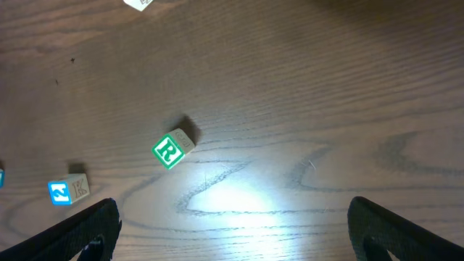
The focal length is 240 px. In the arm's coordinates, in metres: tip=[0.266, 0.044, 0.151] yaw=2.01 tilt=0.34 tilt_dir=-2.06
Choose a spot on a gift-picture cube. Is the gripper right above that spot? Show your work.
Gift-picture cube: pixel (68, 189)
Where the gripper would land: (262, 139)
Error right in the image ≈ -0.231 m
Error up in the image ≈ -0.069 m
Image right, in the arm's axes = (cos(yaw), sin(yaw)) = (cos(2.01), sin(2.01)) = (-0.425, 0.905)
Image up, in the arm's axes = (-sin(yaw), cos(yaw)) = (-0.905, -0.425)
Move = error right * image right + error up * image up = -0.231 * (-0.425, 0.905) + (-0.069) * (-0.905, -0.425) = (0.161, -0.180) m
New position = tip + move = (0.266, 0.044) + (0.161, -0.180) = (0.427, -0.136) m
Length of the move = sqrt(0.161^2 + (-0.180)^2) = 0.241 m
Lined up (within 0.02 m)? 0.241 >= 0.02, so no
